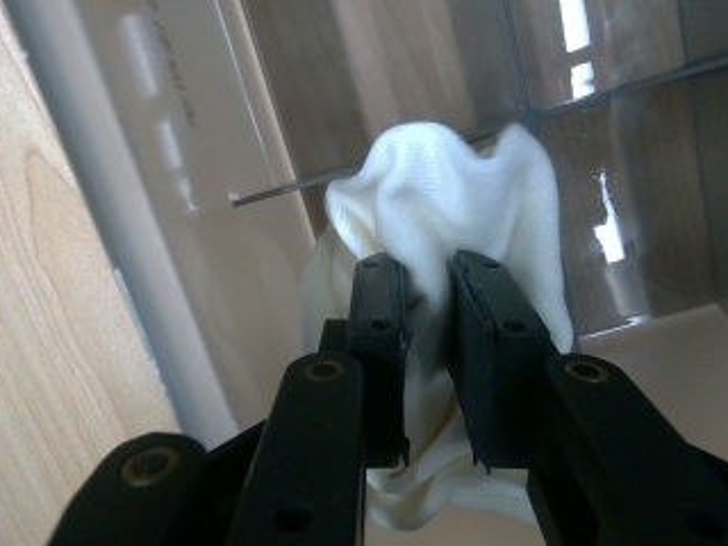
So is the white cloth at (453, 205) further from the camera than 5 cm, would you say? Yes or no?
yes
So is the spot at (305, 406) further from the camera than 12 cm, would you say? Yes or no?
no
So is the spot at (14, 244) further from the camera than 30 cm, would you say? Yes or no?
no
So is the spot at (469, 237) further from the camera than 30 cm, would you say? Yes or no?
no
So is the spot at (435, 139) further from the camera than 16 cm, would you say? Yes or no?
no
